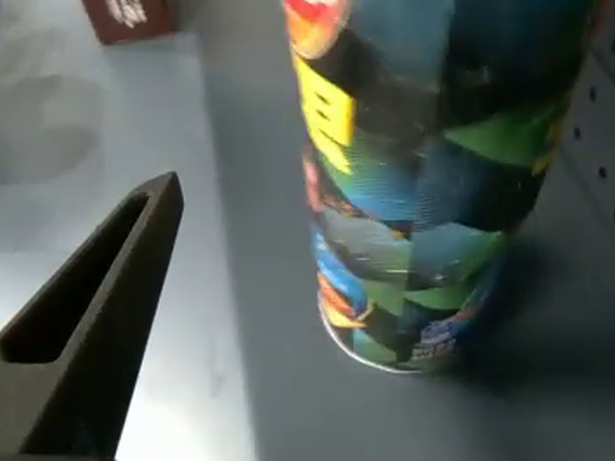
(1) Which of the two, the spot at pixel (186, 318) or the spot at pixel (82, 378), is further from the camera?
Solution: The spot at pixel (186, 318)
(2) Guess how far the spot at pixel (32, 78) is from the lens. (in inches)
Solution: Roughly 13.3 in
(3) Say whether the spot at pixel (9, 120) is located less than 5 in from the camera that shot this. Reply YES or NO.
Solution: NO
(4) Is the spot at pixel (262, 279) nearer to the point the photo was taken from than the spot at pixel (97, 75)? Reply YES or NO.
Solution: YES
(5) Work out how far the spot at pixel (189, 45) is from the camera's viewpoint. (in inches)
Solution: Roughly 13.4 in
